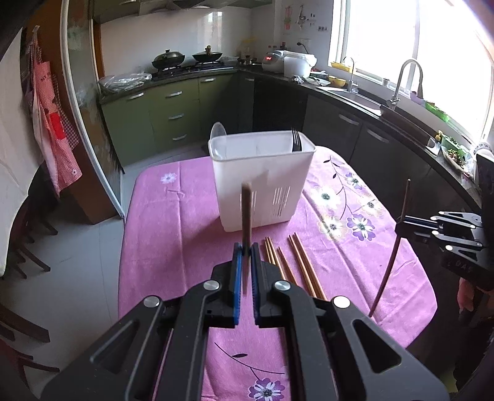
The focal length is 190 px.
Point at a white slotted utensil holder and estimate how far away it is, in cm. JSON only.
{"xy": [262, 179], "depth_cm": 25.6}
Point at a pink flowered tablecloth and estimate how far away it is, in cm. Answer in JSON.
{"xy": [185, 222], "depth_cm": 34.8}
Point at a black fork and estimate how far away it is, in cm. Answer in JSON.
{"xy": [296, 140], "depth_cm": 27.4}
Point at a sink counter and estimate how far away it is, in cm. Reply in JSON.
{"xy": [370, 102], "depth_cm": 95.0}
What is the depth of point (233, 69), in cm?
146.3
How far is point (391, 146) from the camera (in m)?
0.648
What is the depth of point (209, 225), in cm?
34.6
